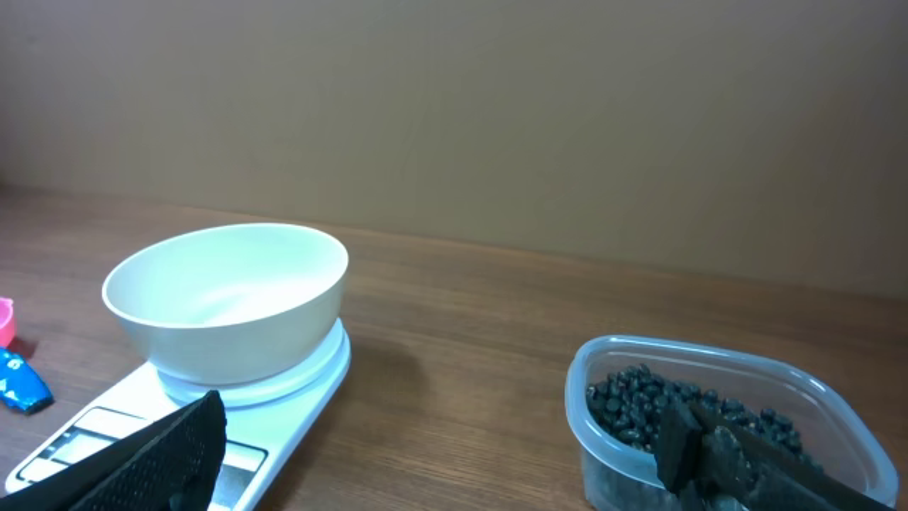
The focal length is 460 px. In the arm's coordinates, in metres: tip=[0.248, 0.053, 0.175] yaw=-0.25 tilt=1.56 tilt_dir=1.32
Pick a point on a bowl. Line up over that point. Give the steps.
Bowl: at (222, 298)
Where the gripper would land: below the picture
Error right in the picture ~ -0.198 m
Error up in the picture ~ 0.277 m
Picture right, in the arm's axes = (cos(yaw), sin(yaw)) = (cos(-0.25), sin(-0.25)) = (0.969, -0.247)
Picture up, in the arm's axes = (-sin(yaw), cos(yaw)) = (0.247, 0.969)
Move = error right * picture right + error up * picture up = -0.198 * (0.969, -0.247) + 0.277 * (0.247, 0.969) = (-0.123, 0.317) m
Goal = tip + move = (0.248, 0.053) + (-0.123, 0.317) = (0.125, 0.370) m
Distance to move = sqrt((-0.123)**2 + 0.317**2) = 0.340 m
Lined up before the move (within 0.02 m)? 0.340 >= 0.02, so no
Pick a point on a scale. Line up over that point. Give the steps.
Scale: at (273, 405)
Where the gripper would land: below the picture
Error right in the picture ~ -0.120 m
Error up in the picture ~ 0.176 m
Picture right, in the arm's axes = (cos(yaw), sin(yaw)) = (cos(-0.25), sin(-0.25)) = (0.969, -0.247)
Picture up, in the arm's axes = (-sin(yaw), cos(yaw)) = (0.247, 0.969)
Move = error right * picture right + error up * picture up = -0.120 * (0.969, -0.247) + 0.176 * (0.247, 0.969) = (-0.073, 0.200) m
Goal = tip + move = (0.248, 0.053) + (-0.073, 0.200) = (0.175, 0.253) m
Distance to move = sqrt((-0.073)**2 + 0.200**2) = 0.213 m
Lined up before the move (within 0.02 m)? 0.213 >= 0.02, so no
